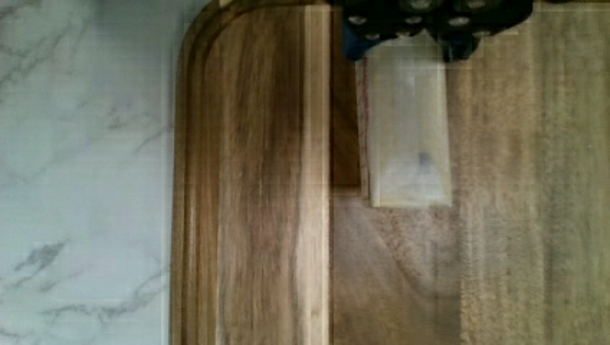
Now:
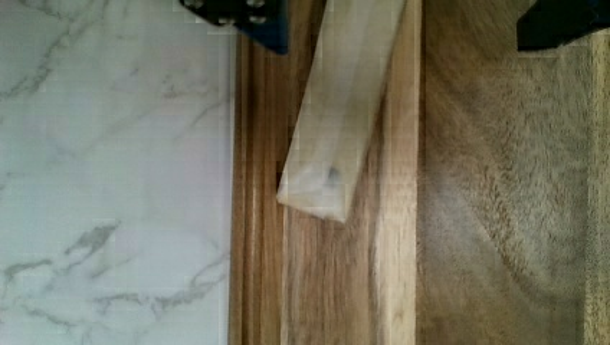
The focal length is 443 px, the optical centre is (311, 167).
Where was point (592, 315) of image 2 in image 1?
[466, 307]
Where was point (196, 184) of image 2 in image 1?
[139, 205]
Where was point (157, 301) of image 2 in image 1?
[104, 310]
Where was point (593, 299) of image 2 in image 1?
[467, 294]
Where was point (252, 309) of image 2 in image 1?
[190, 314]
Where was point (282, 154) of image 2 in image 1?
[216, 179]
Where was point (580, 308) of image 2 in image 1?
[457, 302]
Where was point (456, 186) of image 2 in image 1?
[359, 204]
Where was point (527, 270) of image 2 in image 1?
[415, 272]
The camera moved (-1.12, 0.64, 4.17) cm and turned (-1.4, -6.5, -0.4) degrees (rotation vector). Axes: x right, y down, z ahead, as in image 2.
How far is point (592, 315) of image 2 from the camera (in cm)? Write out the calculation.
In image 1: (466, 307)
Lens distortion: small
With the camera's turn undone = (466, 307) rotated by (1.4, 6.5, 0.4) degrees = (523, 303)
Shift in x = 523 - 592 = -69 px
Pixels from centre = 523 - 311 = 212 px
Depth = (focal length × move right - pixels from centre × move ahead) / shift = (443 × (-1.12) - 212 × 4.17) / (-69) = (-496.16 - 884.04) / (-69) = -1380.2 / (-69) = 20.0 cm
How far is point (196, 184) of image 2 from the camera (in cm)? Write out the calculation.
In image 1: (139, 205)
Lens distortion: small
With the camera's turn undone = (139, 205) rotated by (1.4, 6.5, 0.4) degrees = (195, 192)
Shift in y = 192 - 184 = 8 px, too small to triangulate
Estimated depth ≈ 24.2 cm
